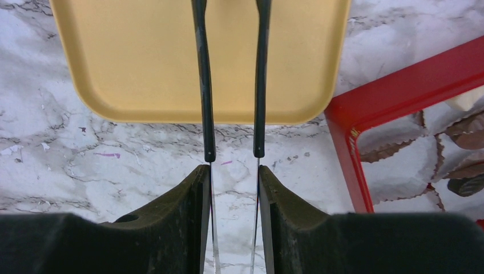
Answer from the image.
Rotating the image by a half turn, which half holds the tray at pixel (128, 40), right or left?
Right
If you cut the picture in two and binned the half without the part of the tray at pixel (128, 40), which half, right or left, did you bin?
Right
